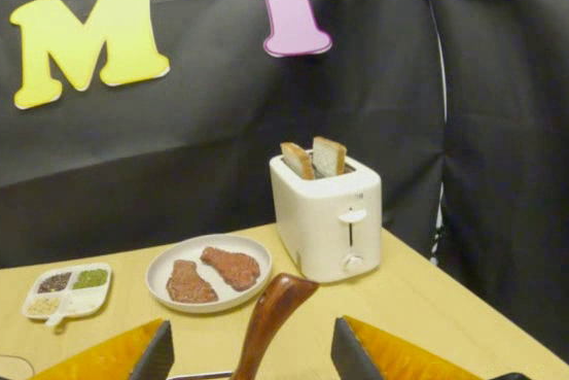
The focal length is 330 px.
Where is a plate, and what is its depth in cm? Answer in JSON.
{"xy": [232, 243], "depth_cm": 59.2}
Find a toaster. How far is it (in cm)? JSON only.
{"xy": [327, 207], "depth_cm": 41.0}
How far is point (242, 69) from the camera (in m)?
0.690
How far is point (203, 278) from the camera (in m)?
0.511
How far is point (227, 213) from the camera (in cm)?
77.1
